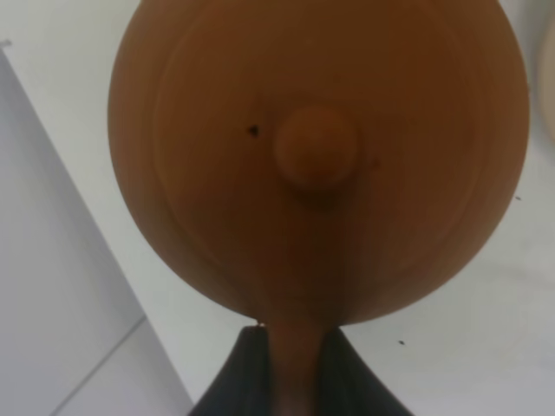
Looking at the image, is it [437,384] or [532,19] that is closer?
[532,19]

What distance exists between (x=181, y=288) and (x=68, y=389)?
15.7 cm

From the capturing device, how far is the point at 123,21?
0.821 ft

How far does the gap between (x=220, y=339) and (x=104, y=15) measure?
8.59 inches

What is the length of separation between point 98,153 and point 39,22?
7.8 centimetres

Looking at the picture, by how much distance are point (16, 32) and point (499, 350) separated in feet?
1.010

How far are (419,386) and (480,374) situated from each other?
42 mm

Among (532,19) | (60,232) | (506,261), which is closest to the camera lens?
(532,19)

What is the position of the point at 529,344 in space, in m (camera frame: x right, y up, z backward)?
(0.124, -0.068, -0.261)

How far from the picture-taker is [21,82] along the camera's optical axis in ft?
1.024

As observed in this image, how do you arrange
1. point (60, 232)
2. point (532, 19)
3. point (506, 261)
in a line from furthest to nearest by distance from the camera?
point (60, 232)
point (506, 261)
point (532, 19)

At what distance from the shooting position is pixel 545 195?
8.12 inches

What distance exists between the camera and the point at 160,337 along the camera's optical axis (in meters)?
0.400

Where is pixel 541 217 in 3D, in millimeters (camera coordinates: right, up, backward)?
(106, -5, -213)

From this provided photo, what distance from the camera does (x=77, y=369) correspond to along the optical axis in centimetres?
43.0

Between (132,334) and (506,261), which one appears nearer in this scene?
(506,261)

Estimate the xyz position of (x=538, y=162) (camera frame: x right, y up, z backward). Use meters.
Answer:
(0.098, 0.016, -0.199)

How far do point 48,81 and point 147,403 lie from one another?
0.974ft

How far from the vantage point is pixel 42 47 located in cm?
28.7

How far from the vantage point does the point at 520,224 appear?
220 millimetres

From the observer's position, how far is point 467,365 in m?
0.292

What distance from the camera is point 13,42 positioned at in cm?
29.6
